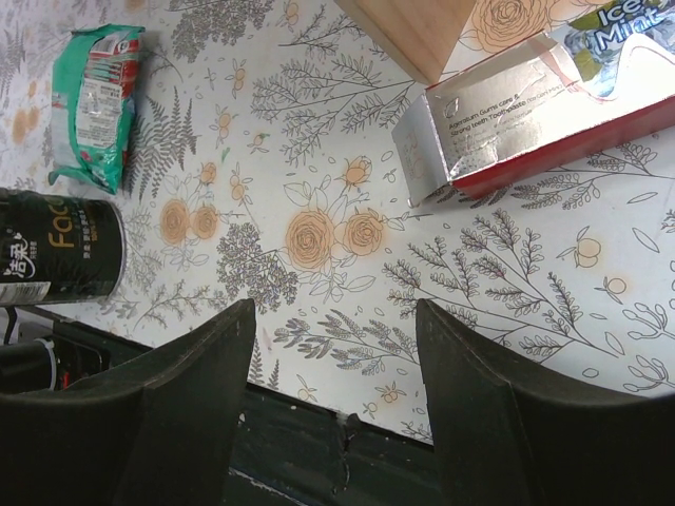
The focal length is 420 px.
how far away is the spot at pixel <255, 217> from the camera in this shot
It's 30.5 centimeters away.
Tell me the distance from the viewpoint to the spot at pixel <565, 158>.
Roughly 18.7 centimeters.
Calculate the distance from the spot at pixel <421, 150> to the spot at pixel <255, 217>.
It comes to 14.6 centimeters.
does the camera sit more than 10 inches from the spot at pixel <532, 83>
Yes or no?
no
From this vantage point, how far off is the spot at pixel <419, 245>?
It's roughly 23.5 centimeters from the lens.
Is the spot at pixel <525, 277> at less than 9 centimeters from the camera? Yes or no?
no
